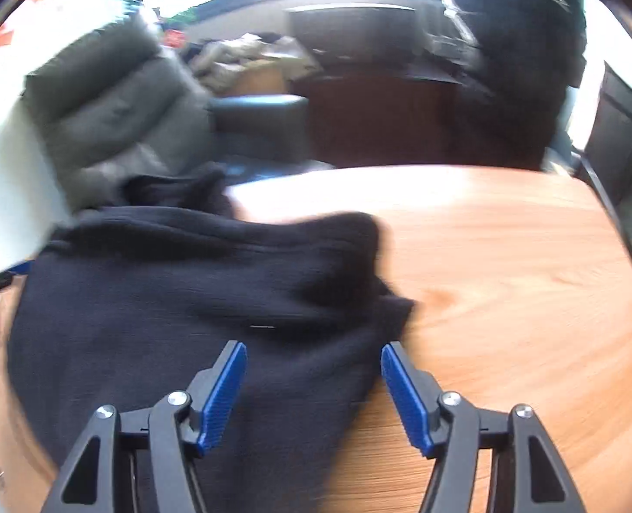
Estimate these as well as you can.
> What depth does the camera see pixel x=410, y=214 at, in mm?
~241 millimetres
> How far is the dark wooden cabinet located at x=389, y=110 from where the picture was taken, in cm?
~96.4 centimetres
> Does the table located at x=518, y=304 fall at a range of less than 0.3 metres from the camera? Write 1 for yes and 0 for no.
1
